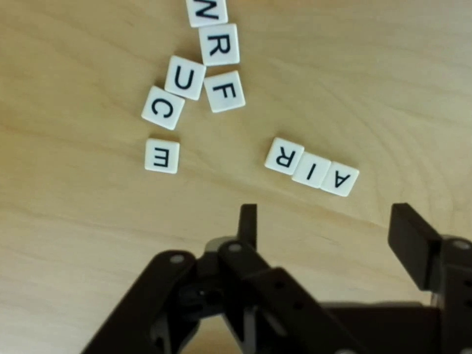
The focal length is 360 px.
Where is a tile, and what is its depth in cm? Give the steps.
Pixel: (224, 89)
Endpoints: (220, 74), (228, 110)
Size in pixels = √((228 - 220)² + (110 - 74)²) = 37 px
Physical size ≈ 1.9 cm
Depth = focal length · physical size / size in pixels = 360 · 1.9 / 37 = 18.5 cm
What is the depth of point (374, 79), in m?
0.197
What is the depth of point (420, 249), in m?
0.140
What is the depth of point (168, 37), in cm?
18.4
